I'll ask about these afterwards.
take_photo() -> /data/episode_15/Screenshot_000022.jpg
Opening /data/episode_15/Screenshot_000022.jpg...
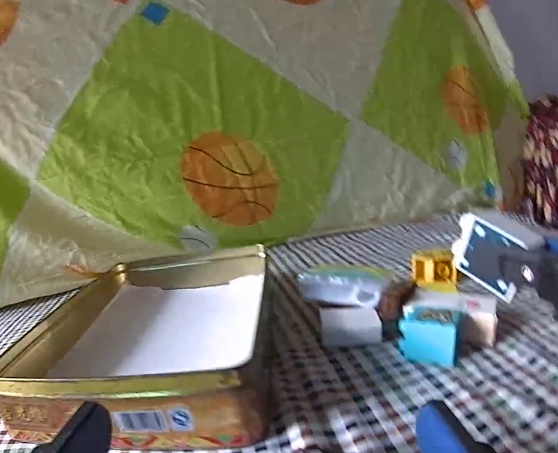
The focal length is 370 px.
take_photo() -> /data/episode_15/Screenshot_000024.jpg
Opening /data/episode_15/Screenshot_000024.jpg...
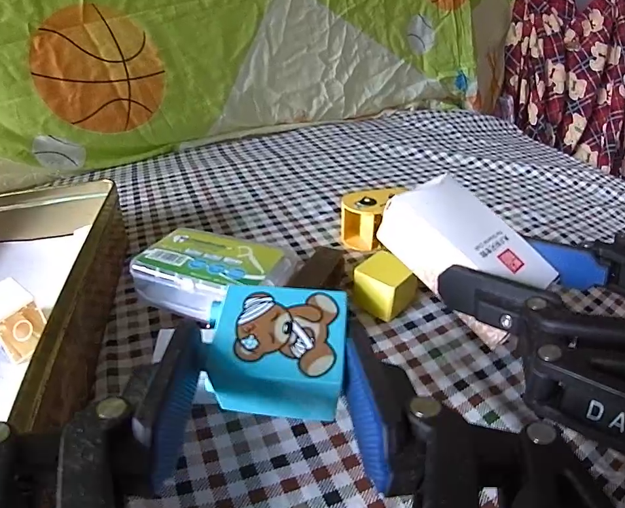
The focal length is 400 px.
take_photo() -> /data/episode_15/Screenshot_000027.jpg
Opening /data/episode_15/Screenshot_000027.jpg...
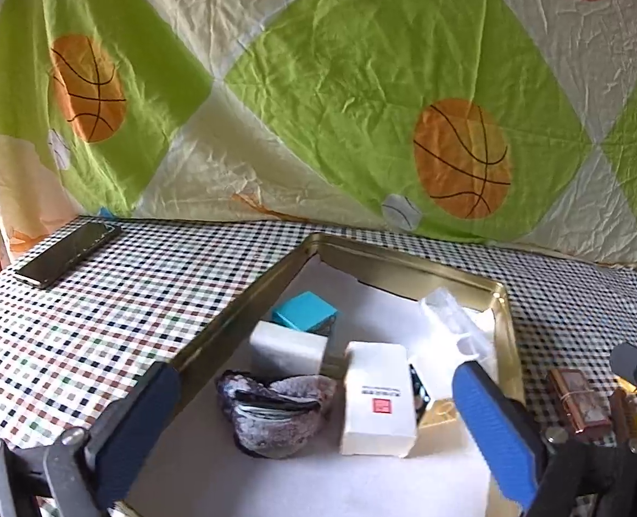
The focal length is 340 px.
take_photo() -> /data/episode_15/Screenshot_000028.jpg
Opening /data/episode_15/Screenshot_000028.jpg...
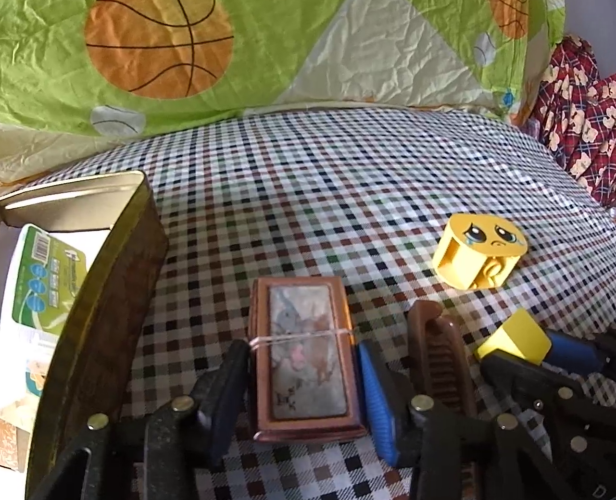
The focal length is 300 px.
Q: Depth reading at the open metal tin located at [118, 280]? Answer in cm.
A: 11.3 cm
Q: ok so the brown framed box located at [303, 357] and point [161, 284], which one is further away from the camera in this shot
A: Point [161, 284]
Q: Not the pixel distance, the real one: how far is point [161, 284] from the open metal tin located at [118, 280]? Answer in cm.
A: 4.2 cm
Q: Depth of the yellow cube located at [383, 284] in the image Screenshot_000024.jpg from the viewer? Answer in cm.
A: 21.5 cm
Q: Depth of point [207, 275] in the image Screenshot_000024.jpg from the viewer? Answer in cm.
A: 18.5 cm
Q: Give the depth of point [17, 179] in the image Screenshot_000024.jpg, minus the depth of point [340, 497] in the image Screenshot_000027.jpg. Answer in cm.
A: 23.7 cm
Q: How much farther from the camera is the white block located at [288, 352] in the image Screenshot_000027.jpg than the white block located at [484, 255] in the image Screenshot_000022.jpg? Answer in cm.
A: 3.9 cm
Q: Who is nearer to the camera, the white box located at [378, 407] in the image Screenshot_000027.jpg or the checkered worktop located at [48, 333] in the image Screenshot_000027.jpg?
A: The white box
